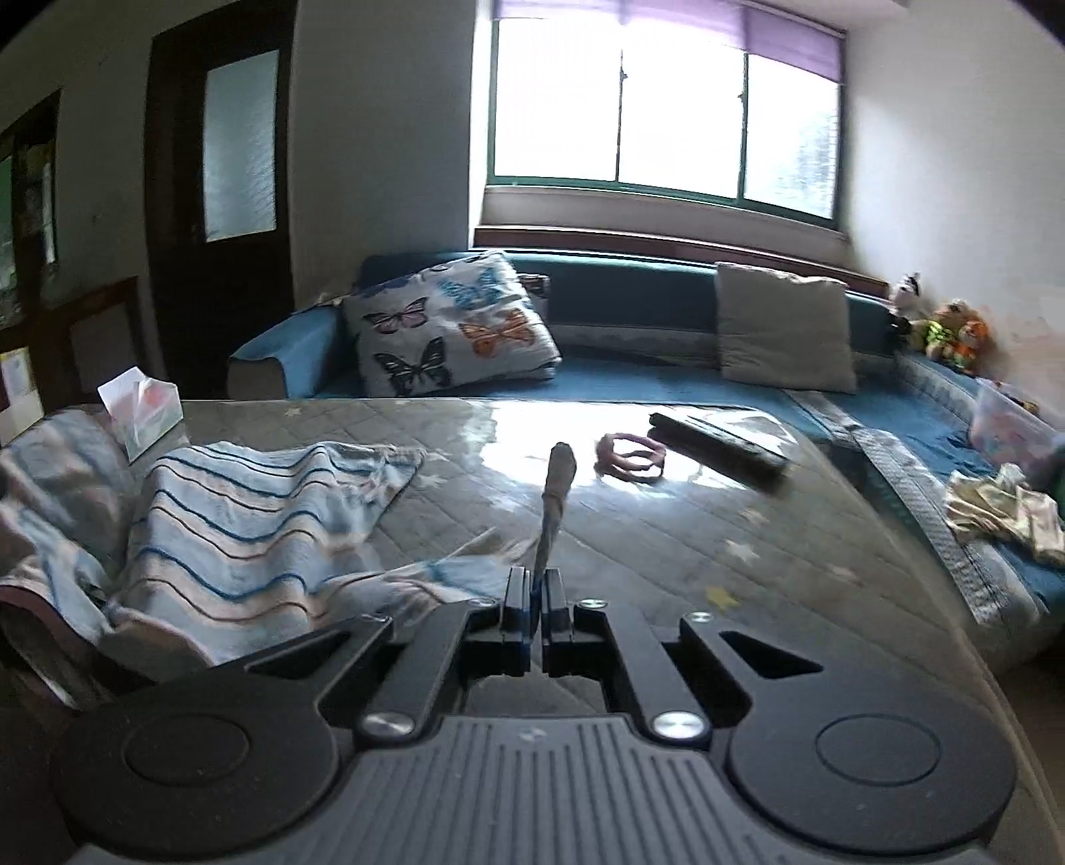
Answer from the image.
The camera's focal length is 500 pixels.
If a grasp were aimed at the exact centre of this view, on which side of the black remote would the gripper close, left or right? Left
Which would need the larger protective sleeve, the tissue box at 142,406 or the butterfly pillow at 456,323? The butterfly pillow
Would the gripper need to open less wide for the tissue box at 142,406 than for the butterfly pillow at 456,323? Yes
